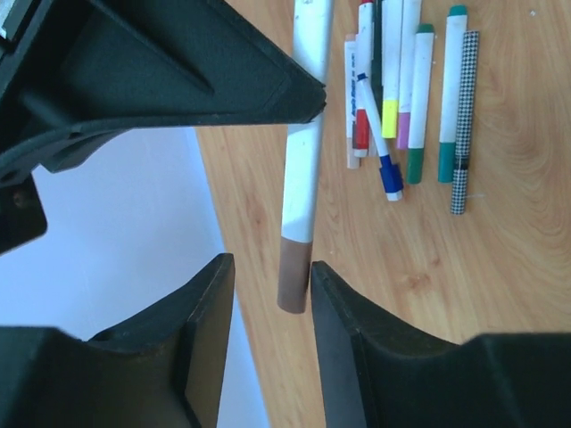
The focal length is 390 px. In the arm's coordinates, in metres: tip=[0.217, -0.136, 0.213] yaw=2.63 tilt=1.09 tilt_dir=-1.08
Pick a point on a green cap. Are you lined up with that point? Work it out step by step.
Green cap: pixel (415, 153)
Where the gripper would land if lowered straight down: (539, 190)
Gap right in the image ~ -0.093 m
Gap up in the image ~ 0.007 m
Image right, in the arm's axes = (cos(yaw), sin(yaw)) = (cos(2.63), sin(2.63)) = (-0.872, 0.490)
Image up, in the arm's axes = (-sin(yaw), cos(yaw)) = (-0.490, -0.872)
Move = gap right * image right + gap up * image up = -0.093 * (-0.872, 0.490) + 0.007 * (-0.490, -0.872) = (0.078, -0.052) m
Target = tip + move = (0.217, -0.136) + (0.078, -0.052) = (0.295, -0.188) m
Distance to move = sqrt(0.078**2 + (-0.052)**2) = 0.094 m
Lined up (within 0.02 m)? 0.094 >= 0.02, so no
